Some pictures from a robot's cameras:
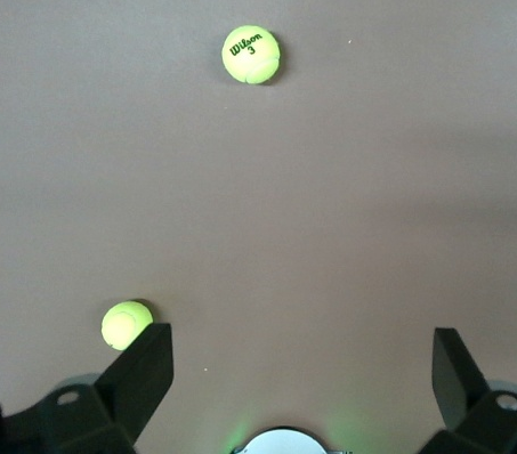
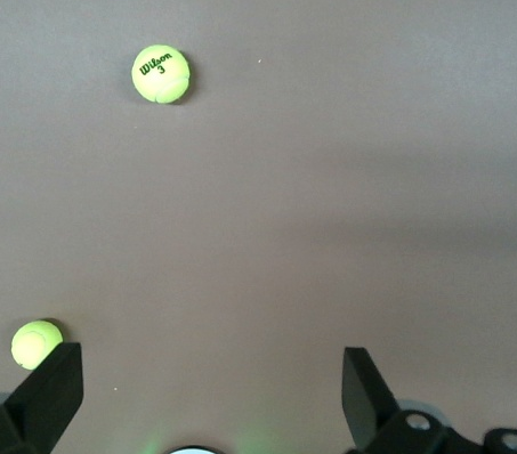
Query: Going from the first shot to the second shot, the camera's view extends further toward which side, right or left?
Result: right
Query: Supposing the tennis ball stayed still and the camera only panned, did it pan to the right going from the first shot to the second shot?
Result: yes
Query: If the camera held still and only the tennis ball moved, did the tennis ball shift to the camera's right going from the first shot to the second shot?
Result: no
